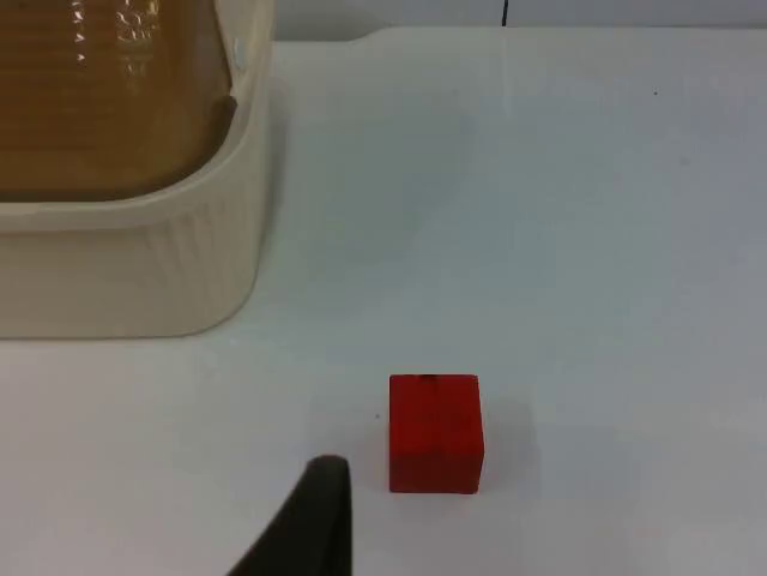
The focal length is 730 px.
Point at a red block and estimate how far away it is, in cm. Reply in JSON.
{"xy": [436, 433], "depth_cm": 37.8}
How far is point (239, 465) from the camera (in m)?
0.43
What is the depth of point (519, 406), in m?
0.45
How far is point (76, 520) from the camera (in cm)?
40.8
